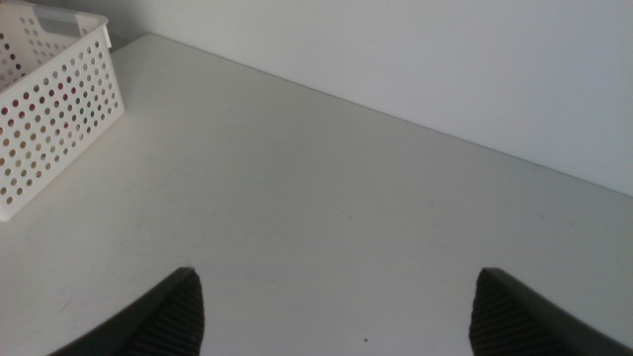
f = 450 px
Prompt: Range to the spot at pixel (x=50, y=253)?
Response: I'd say 50.7 cm.

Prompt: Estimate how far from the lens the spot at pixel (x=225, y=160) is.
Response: About 61.4 cm.

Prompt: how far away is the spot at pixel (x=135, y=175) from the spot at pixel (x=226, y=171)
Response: My estimate is 11.8 cm.

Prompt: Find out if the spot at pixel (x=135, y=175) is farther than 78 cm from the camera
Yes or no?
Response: No

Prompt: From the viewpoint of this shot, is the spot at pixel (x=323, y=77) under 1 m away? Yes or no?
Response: Yes

